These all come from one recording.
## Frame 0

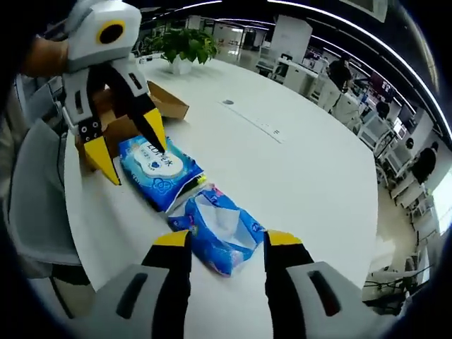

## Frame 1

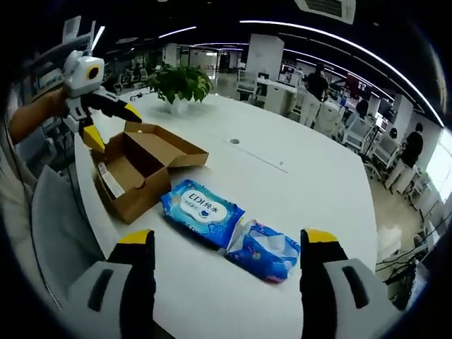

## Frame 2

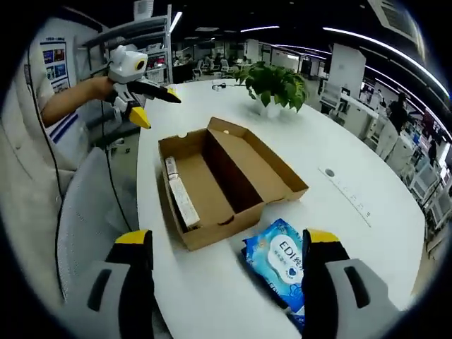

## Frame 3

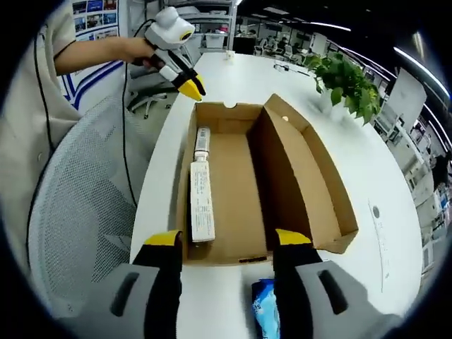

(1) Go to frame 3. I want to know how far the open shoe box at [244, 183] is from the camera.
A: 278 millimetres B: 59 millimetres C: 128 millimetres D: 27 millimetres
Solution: A
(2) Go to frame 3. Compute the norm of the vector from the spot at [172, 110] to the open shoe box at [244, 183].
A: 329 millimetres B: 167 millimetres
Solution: A
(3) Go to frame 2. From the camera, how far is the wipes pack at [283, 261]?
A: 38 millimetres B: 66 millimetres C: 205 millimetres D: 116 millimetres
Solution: C
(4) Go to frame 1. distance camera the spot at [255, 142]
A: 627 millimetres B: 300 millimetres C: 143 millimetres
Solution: A
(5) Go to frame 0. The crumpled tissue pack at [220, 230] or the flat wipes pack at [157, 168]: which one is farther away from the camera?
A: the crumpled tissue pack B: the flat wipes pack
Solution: B
